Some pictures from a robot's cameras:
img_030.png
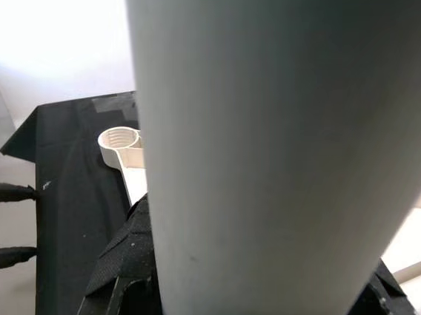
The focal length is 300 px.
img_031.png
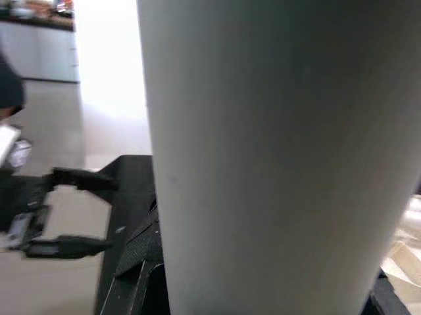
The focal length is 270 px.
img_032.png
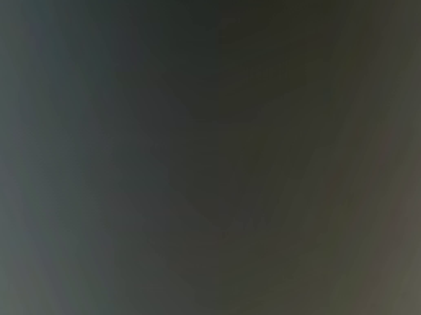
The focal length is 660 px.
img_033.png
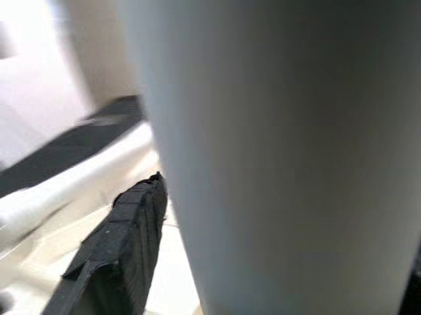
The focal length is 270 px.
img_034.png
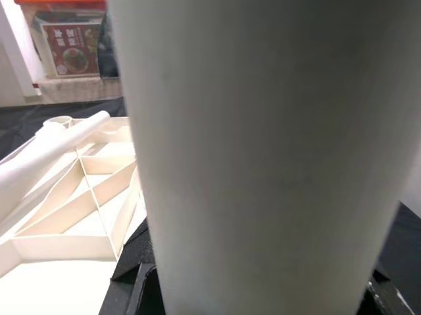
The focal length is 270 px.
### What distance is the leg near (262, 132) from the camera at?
Approximately 1.8 inches.

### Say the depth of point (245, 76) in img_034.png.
Approximately 1.7 inches.

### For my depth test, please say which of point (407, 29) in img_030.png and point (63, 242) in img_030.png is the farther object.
Point (63, 242) in img_030.png.

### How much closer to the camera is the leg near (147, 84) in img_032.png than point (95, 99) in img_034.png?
36.9 inches.

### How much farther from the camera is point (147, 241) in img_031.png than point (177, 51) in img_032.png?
0.8 inches.

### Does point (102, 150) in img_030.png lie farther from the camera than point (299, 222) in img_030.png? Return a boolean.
True

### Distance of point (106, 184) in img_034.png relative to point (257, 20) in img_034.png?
Approximately 13.9 inches.

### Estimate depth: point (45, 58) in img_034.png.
Approximately 37.4 inches.

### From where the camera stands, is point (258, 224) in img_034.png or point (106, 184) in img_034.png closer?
Point (258, 224) in img_034.png.

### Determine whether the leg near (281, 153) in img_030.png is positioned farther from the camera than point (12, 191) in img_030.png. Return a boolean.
False

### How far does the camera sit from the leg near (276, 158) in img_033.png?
Approximately 2.0 inches.

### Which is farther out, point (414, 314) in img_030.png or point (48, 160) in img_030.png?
Point (48, 160) in img_030.png.

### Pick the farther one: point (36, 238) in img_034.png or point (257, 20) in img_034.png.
Point (36, 238) in img_034.png.

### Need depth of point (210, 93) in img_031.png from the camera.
Approximately 1.9 inches.

